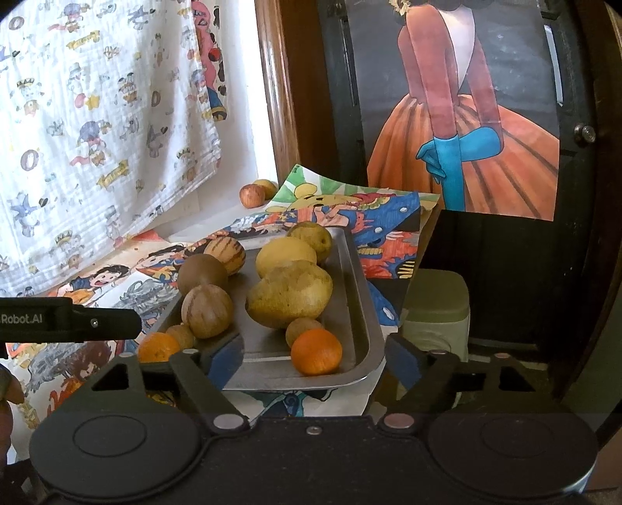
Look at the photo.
[INFO] greater camera distance (the striped round fruit at (225, 249), the large yellow-green fruit at (294, 290)): the striped round fruit
[INFO] greater camera distance (the orange skirt, the metal tray): the orange skirt
[INFO] the large yellow-green fruit at (294, 290) size along longest axis: 72 millimeters
[INFO] width (the large yellow-green fruit at (294, 290)): 44 millimeters
